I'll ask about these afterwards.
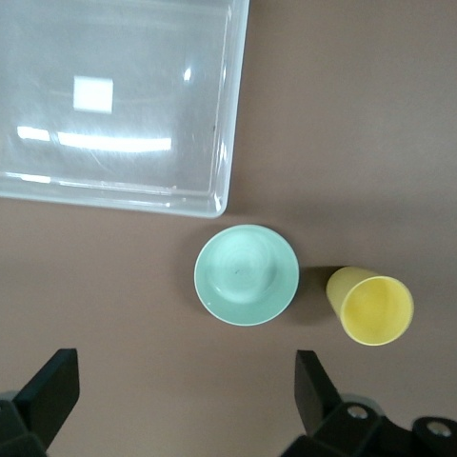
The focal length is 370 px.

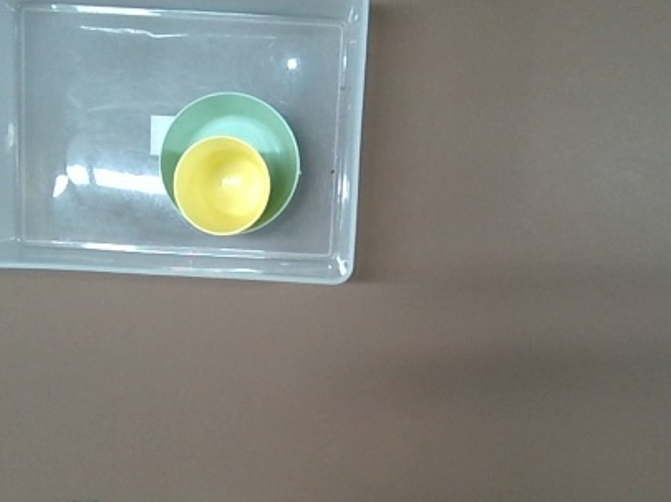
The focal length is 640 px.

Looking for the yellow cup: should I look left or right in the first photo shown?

right

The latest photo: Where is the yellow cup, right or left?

left

